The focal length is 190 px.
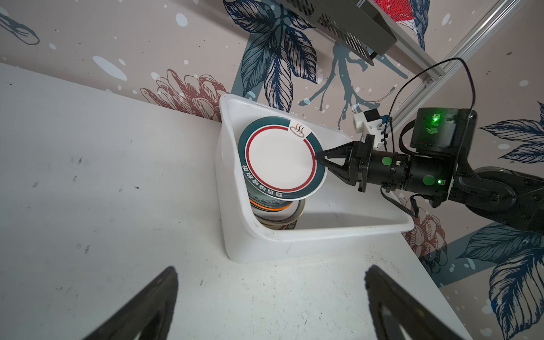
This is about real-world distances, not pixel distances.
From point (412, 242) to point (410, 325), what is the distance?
2.631 feet

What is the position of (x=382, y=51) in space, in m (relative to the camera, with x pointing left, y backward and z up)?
(-0.240, -0.411, 0.231)

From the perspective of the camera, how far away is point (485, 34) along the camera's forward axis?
0.586 meters

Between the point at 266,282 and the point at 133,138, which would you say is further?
the point at 133,138

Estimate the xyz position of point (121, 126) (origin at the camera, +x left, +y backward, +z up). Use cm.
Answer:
(32.1, -41.1, 8.0)

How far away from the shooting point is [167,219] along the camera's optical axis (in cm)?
33.0

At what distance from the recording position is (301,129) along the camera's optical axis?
1.445 feet

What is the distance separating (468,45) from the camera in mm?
611

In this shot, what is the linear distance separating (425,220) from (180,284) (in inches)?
30.18

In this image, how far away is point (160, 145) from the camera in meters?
0.427

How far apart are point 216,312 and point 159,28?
531mm

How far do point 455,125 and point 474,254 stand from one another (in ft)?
1.762

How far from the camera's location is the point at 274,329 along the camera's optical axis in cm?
29.7

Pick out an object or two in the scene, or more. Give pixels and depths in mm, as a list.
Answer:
- bin (294,241): 240 mm
- teal-rimmed plate (280,159): 386 mm

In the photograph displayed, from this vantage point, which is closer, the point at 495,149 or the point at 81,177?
the point at 81,177

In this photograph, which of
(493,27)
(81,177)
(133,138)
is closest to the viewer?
(81,177)

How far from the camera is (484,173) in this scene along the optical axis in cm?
26.3

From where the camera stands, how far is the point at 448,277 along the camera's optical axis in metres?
0.591
